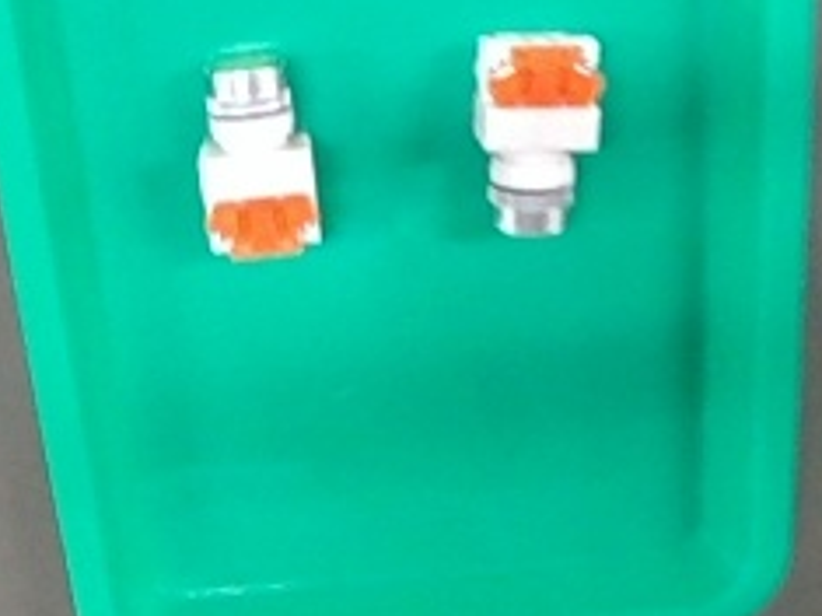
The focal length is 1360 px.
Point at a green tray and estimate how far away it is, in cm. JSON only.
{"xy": [435, 439], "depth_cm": 50.7}
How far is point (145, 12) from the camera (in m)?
0.449
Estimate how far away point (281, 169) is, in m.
0.441
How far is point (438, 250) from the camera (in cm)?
48.1
